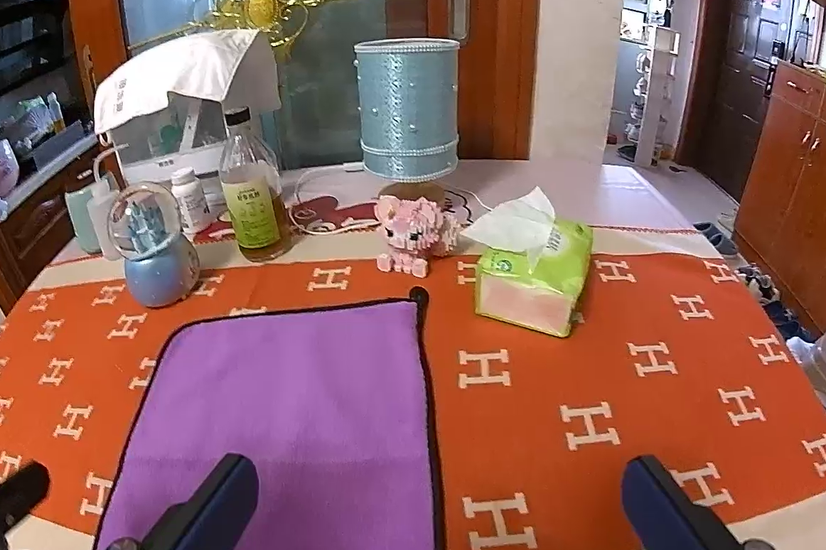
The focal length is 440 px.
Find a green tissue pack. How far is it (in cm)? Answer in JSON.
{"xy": [538, 298], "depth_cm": 40.6}
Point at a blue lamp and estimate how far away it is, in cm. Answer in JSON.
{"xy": [408, 80], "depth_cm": 46.1}
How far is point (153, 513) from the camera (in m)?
0.275
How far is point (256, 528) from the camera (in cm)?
27.8
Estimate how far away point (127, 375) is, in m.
0.387
